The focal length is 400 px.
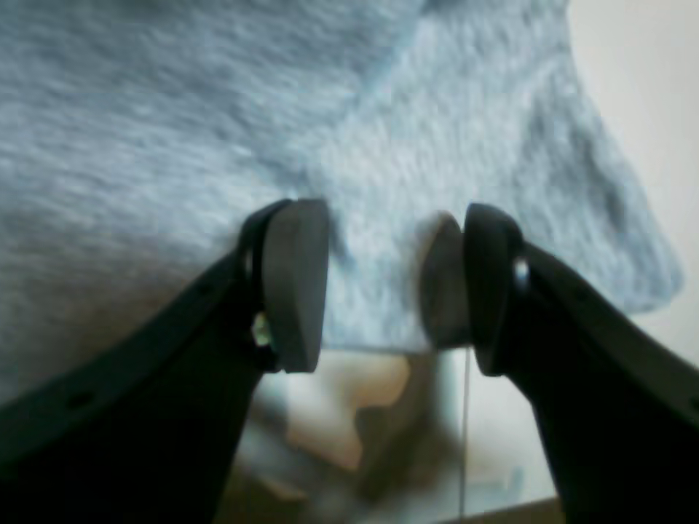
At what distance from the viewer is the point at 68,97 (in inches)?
4.11

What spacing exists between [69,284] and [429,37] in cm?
12.2

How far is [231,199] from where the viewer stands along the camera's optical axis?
11.5 cm

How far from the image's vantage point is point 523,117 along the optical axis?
0.131 meters

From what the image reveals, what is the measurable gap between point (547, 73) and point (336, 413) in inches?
5.42

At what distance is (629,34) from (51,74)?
0.638ft

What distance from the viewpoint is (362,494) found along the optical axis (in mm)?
133

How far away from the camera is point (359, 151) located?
12.2 cm

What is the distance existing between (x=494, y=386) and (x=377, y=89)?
0.365 feet

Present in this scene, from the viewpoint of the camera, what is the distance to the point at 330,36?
0.116 meters

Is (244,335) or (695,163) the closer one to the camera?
(244,335)

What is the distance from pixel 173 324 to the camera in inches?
2.89

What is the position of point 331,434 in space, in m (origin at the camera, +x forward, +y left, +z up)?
(0.129, 0.005, -0.055)

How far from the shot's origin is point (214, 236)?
0.114 metres

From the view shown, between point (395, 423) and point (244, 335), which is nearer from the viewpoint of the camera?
point (244, 335)

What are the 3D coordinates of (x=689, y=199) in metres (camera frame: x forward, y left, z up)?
(0.164, -0.154, 0.029)

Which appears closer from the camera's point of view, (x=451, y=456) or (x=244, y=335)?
(x=244, y=335)

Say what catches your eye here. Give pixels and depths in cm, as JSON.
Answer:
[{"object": "T-shirt", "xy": [144, 146], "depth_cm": 10.9}]
